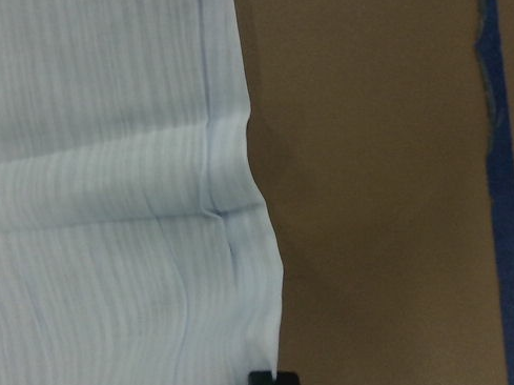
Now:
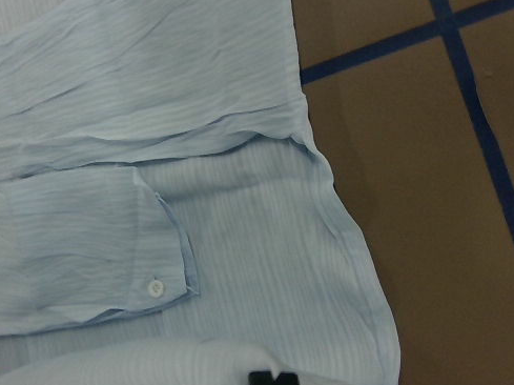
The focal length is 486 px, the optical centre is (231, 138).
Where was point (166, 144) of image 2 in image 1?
out of view
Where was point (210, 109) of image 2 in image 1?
out of view
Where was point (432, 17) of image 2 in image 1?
out of view
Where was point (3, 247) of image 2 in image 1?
out of view
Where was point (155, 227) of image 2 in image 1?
out of view
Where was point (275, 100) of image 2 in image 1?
out of view
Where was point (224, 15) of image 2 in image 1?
out of view
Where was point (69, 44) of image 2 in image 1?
out of view
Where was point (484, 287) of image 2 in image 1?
out of view
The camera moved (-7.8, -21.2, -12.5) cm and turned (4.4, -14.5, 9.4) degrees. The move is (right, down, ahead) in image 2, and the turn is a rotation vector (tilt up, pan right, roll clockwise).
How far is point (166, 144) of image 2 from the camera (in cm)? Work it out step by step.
In image 1: out of view, so can't triangulate
Estimated depth ≈ 35.2 cm
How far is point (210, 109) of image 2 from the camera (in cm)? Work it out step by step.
In image 1: out of view, so can't triangulate
Estimated depth ≈ 33.9 cm
